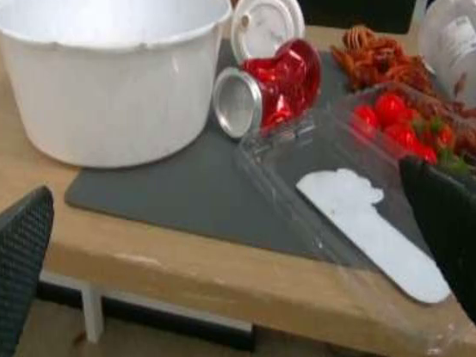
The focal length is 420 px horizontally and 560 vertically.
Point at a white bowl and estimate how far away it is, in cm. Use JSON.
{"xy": [109, 55], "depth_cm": 30.7}
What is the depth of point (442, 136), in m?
0.367
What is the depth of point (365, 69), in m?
0.510
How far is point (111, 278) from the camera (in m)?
0.295
